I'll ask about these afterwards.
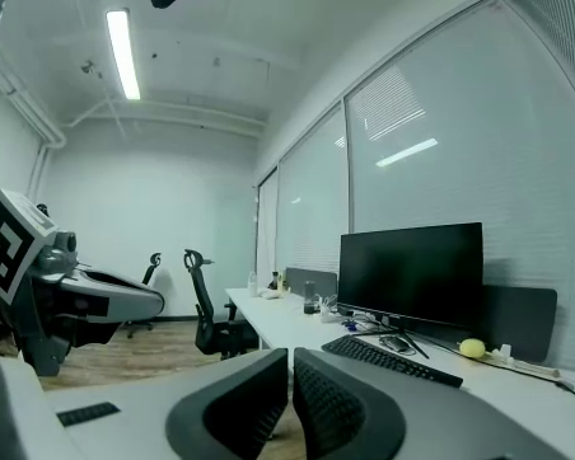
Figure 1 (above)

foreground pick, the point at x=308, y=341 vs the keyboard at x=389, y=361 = keyboard at x=389, y=361
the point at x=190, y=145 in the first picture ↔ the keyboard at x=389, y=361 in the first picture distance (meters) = 3.9
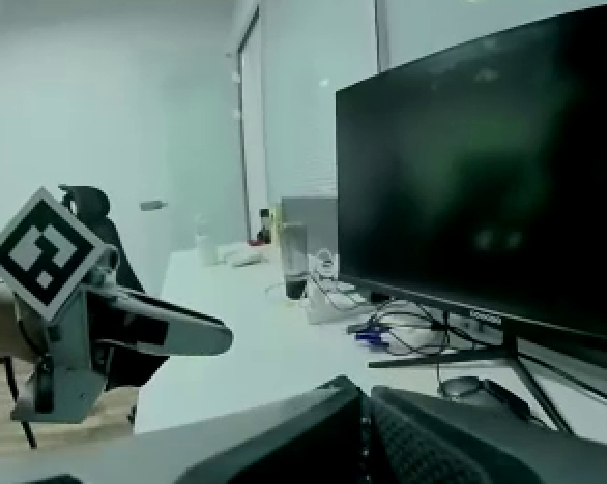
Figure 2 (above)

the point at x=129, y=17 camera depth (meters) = 2.5
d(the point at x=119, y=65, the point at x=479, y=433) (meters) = 3.4
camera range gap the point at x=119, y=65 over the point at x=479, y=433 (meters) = 2.4
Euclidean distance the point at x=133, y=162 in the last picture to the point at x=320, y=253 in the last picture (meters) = 2.4
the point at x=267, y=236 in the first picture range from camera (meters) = 2.8
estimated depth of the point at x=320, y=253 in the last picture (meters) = 1.0
